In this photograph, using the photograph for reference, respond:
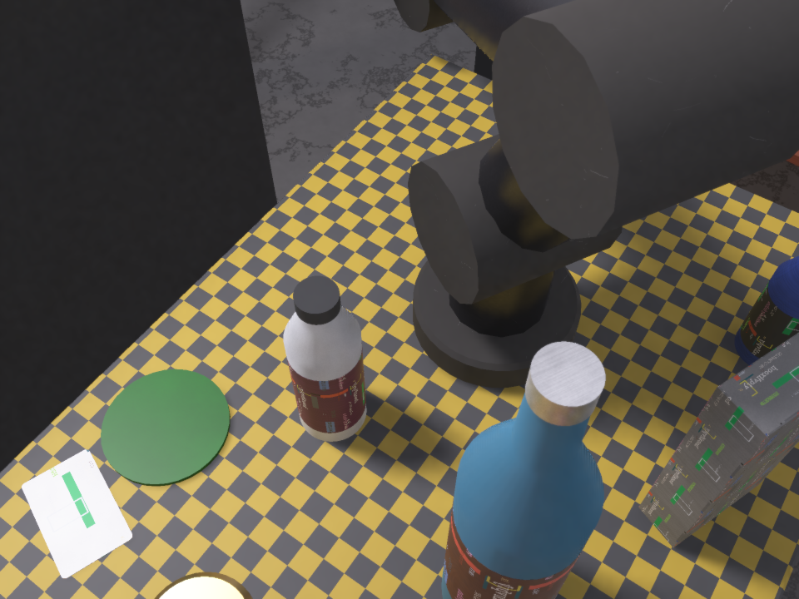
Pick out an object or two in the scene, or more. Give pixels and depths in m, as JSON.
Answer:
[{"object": "box", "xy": [729, 445], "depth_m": 0.470}, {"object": "bottle", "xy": [325, 361], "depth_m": 0.542}]

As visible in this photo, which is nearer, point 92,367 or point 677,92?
point 677,92

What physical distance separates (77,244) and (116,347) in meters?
0.22

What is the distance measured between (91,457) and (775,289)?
1.767 ft

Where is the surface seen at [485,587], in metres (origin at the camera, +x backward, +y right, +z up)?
(-0.457, 0.048, -0.162)

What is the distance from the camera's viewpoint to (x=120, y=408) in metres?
0.65

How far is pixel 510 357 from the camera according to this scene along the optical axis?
640 mm

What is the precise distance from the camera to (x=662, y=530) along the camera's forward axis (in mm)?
590

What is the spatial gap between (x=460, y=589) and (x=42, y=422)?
0.83 meters

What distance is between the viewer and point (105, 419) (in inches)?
25.31

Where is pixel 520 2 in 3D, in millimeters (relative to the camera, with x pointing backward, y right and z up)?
(-498, 74, 183)

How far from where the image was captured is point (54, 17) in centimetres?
83.3

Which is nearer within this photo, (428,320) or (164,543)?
(164,543)

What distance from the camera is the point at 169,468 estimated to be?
24.37 inches

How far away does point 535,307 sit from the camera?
0.63m

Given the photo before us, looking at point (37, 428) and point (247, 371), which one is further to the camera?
point (37, 428)

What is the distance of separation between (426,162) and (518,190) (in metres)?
0.10

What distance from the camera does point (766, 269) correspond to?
73.4 cm
